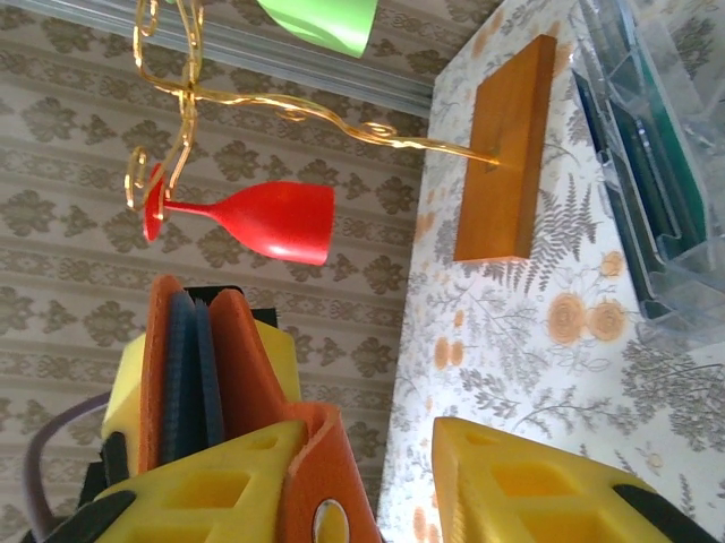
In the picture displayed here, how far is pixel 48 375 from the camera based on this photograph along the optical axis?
0.623 m

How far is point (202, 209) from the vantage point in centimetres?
42.7

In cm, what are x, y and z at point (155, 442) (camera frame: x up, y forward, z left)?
(-3.2, 8.3, 4.0)

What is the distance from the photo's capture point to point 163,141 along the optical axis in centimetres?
68.4

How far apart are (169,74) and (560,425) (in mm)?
721

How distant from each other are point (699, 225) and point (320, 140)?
66.4 centimetres

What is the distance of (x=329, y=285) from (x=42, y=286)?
0.419m

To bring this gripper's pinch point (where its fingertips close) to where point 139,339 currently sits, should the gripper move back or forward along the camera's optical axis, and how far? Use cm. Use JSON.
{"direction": "forward", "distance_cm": 4.9}

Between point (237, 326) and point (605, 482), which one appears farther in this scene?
point (237, 326)

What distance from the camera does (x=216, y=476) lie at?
7.2cm

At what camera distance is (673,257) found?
0.521ft

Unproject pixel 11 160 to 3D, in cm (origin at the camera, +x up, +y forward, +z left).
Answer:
(16.0, 62.9, 51.0)

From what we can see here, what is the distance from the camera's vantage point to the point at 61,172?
2.116ft

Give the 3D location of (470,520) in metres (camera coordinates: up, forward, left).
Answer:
(-0.036, 0.064, -0.015)

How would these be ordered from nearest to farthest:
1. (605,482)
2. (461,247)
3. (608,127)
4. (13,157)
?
(605,482), (608,127), (461,247), (13,157)

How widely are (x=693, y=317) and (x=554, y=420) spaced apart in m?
0.163

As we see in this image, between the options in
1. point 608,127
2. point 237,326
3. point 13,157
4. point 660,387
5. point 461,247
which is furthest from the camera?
point 13,157

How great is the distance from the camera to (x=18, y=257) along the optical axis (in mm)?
624

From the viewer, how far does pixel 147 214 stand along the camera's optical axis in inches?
15.50

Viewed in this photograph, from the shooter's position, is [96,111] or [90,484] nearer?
[90,484]

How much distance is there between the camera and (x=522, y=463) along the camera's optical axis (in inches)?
2.81

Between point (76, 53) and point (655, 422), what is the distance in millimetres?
840

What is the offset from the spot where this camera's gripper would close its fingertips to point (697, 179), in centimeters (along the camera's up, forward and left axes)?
(6.5, 4.5, -10.3)

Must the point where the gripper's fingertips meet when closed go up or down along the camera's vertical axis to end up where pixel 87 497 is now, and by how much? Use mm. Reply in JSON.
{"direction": "down", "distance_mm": 47}

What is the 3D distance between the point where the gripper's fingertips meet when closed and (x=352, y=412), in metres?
0.671

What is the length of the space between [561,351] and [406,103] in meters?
0.567
